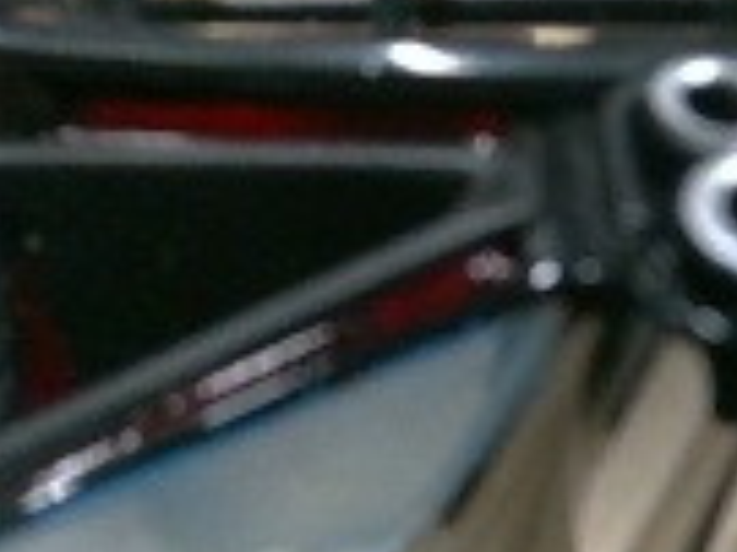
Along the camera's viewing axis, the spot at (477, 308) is 6.1 cm out.
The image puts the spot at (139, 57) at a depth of 7.4 cm.
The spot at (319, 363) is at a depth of 6.3 cm.
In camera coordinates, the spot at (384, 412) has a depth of 6.5 cm.
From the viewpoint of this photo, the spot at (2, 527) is 6.7 cm away.
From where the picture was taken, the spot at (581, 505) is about 6.8 cm away.
